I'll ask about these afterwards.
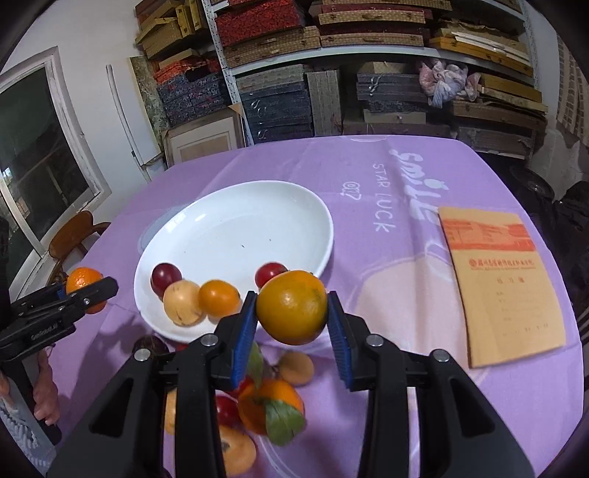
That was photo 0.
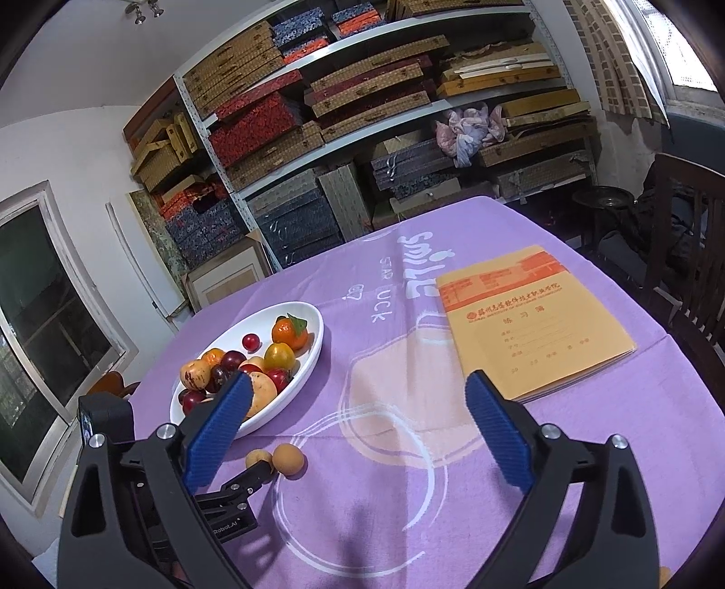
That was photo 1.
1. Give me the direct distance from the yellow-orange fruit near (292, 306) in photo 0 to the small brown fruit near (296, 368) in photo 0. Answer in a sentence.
The real-world distance between the yellow-orange fruit near (292, 306) in photo 0 and the small brown fruit near (296, 368) in photo 0 is approximately 0.080m.
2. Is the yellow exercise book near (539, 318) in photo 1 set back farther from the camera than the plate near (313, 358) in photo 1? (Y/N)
N
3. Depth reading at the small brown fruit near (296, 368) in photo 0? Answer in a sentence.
From where the picture was taken, the small brown fruit near (296, 368) in photo 0 is about 0.148m away.
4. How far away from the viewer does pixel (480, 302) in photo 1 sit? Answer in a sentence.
The depth of pixel (480, 302) in photo 1 is 0.280m.
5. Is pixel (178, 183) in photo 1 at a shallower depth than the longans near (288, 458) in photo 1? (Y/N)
N
